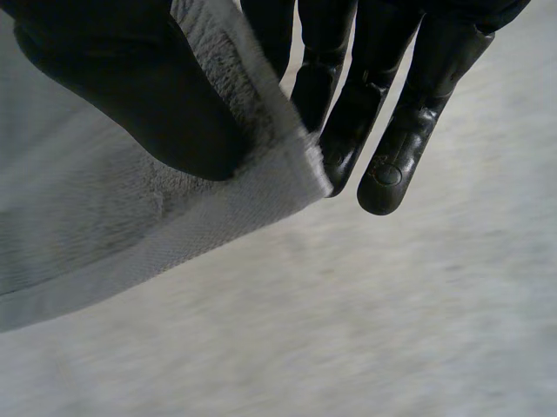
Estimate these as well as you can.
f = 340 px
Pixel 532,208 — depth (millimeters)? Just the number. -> 728
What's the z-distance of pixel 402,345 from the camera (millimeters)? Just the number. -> 628
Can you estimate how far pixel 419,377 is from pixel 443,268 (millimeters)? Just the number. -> 207
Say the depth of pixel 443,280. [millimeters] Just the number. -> 663
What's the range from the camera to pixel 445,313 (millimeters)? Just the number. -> 655
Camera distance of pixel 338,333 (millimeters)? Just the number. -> 604
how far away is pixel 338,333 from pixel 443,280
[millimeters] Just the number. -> 238
